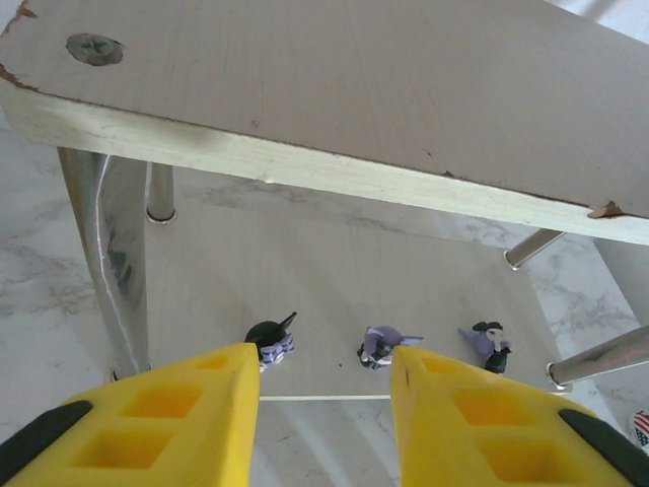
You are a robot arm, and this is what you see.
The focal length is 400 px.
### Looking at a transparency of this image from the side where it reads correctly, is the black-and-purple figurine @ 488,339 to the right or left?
right

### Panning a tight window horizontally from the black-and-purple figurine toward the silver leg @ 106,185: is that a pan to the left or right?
left

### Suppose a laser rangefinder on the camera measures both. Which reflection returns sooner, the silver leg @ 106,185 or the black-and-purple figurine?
the silver leg

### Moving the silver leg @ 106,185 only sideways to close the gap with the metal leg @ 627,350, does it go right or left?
right

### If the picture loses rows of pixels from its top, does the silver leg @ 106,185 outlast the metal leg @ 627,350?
no

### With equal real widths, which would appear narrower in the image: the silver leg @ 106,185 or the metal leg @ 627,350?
the metal leg

